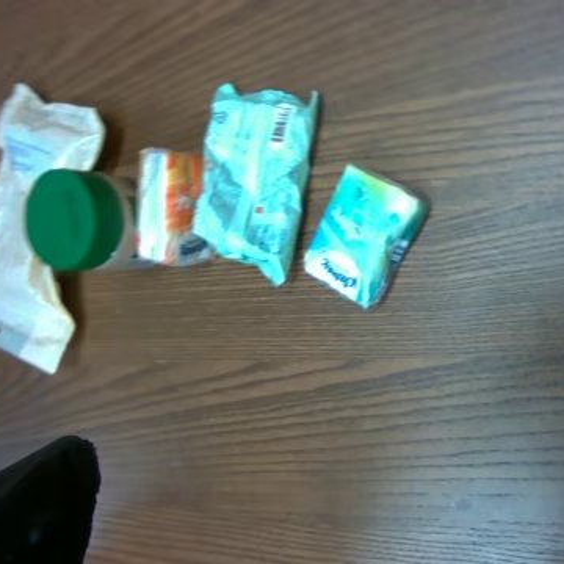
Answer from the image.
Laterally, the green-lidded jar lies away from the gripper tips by 0.172m to the left.
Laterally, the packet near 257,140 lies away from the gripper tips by 0.064m to the left.
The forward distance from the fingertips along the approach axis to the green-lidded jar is 0.238m.
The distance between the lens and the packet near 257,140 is 0.341m.
